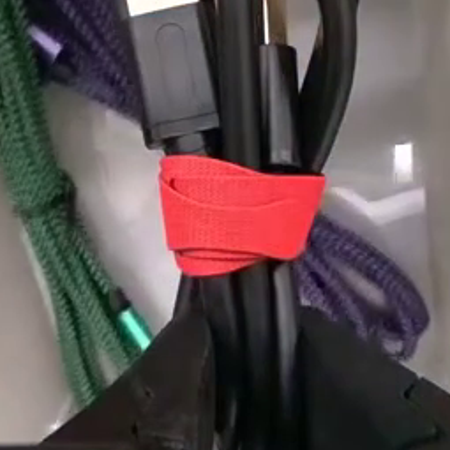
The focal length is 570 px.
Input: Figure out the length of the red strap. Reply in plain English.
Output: The overall length of the red strap works out to 1 inch.
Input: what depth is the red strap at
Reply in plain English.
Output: The camera is separated from the red strap by 3 inches.
